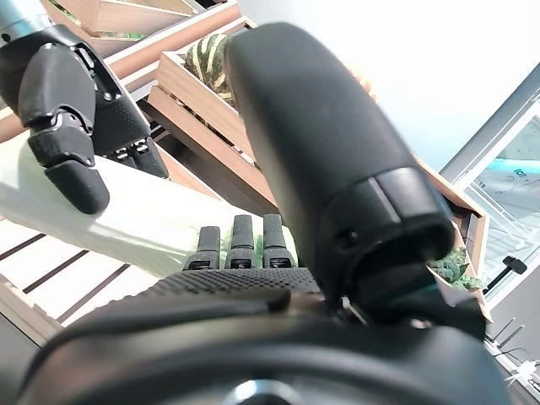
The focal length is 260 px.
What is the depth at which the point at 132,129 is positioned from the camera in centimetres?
24.2

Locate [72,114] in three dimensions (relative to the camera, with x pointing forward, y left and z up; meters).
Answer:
(0.168, 0.127, 0.055)

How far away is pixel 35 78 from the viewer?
0.161m

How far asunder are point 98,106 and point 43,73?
0.061m

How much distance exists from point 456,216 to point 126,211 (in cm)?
94.4

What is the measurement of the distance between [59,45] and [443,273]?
75.4 cm

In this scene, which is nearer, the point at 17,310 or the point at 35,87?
the point at 35,87

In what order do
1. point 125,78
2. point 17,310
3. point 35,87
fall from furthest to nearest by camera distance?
1. point 125,78
2. point 17,310
3. point 35,87

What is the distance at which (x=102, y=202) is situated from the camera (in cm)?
17.6

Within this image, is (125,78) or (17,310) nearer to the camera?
(17,310)

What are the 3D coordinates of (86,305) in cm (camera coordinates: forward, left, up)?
(44.7, 31.5, -18.8)

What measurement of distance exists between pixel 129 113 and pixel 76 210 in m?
0.104

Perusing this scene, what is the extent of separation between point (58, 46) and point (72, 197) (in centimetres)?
11.6

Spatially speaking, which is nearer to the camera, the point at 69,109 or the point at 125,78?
the point at 69,109

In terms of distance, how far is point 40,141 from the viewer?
0.493 ft

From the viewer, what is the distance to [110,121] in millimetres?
232

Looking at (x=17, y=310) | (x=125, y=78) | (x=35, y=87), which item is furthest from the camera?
(x=125, y=78)

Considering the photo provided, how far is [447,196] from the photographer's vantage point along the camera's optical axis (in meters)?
0.819

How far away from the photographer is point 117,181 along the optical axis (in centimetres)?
19.6

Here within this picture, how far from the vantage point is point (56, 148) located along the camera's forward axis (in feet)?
0.508

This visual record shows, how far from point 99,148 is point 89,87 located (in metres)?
0.063

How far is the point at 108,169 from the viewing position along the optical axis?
0.199 meters

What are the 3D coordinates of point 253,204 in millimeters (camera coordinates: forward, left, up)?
(613, 31, -17)
